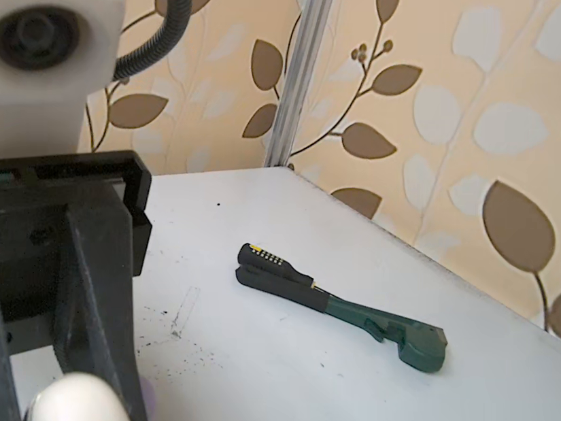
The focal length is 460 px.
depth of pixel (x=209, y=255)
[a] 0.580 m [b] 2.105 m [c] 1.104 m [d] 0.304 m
a
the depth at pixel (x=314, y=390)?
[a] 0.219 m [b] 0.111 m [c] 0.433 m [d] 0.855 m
c
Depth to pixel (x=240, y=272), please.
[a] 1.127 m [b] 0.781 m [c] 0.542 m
c
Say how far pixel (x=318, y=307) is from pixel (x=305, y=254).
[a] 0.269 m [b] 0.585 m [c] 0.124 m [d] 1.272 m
c
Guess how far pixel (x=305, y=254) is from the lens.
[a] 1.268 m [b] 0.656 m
b
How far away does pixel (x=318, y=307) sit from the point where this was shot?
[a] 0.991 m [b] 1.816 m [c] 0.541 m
c
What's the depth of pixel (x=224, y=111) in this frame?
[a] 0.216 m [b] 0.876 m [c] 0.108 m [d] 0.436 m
b
